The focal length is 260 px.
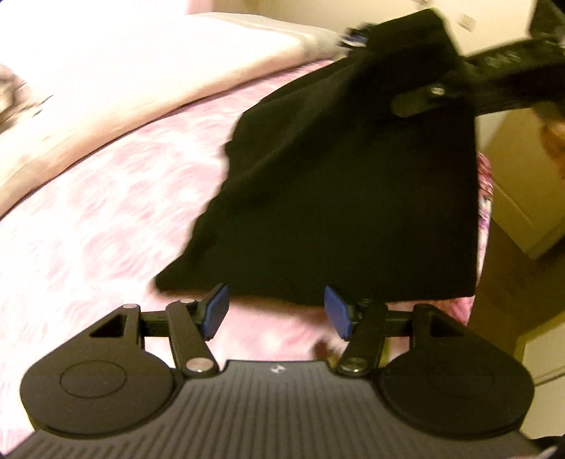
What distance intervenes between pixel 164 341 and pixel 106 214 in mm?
243

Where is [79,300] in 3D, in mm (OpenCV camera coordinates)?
(-281, 103, 278)

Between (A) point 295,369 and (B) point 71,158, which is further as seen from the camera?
(B) point 71,158

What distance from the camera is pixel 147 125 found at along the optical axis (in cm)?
50.7

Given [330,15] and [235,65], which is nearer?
[235,65]

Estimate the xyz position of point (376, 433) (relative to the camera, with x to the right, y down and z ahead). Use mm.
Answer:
(19, 41, 37)

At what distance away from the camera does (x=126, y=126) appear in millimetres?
466

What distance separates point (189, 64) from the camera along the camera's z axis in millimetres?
550

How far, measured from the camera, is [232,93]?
637 mm

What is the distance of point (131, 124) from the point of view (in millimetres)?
471

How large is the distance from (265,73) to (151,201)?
55.6 cm

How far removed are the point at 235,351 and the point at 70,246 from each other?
1.028 feet

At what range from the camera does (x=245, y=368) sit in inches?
2.38

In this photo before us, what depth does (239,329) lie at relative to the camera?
29.3 centimetres

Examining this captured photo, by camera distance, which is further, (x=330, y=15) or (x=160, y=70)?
(x=330, y=15)

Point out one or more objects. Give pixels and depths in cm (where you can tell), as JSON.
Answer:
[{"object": "black garment", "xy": [353, 198]}, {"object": "pink patterned bedspread", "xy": [106, 230], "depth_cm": 35.3}]

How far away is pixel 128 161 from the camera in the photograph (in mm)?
441

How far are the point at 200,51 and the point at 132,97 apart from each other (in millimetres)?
268
